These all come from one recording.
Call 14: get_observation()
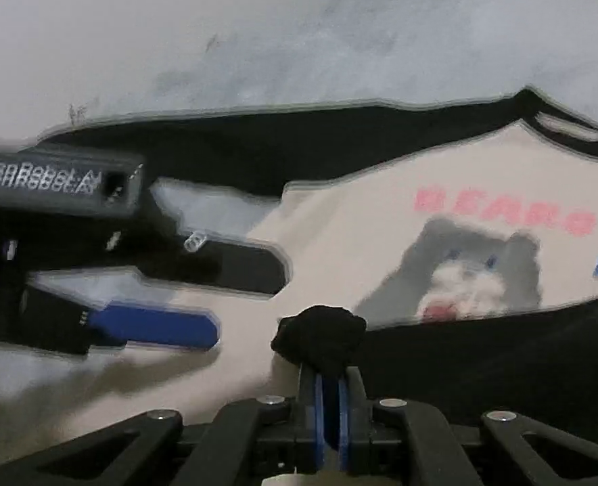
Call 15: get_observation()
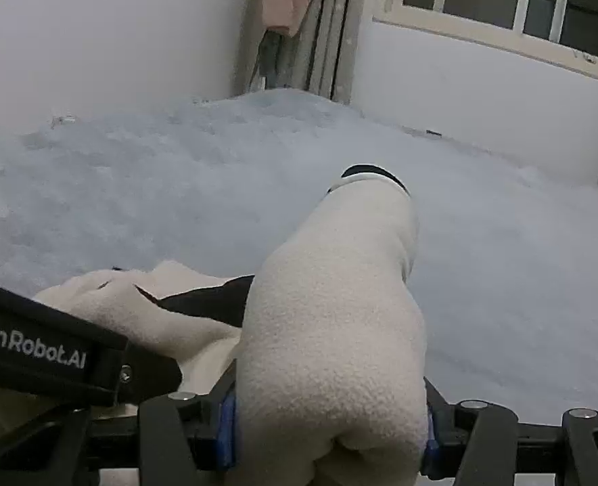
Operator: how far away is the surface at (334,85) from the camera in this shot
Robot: Approx. 99.3 inches
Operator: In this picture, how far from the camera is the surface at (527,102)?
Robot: Approx. 90.9 inches
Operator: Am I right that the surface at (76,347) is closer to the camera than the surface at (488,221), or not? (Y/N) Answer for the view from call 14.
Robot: Y
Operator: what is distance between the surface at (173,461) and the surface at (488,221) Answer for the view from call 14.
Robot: Approx. 9.2 inches
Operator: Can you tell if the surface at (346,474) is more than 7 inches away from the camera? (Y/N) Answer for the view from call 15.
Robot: N
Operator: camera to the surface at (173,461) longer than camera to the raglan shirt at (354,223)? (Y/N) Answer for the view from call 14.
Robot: N
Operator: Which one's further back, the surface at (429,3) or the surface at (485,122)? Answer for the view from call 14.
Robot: The surface at (429,3)
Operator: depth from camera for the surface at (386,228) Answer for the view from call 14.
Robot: Approx. 11.0 inches
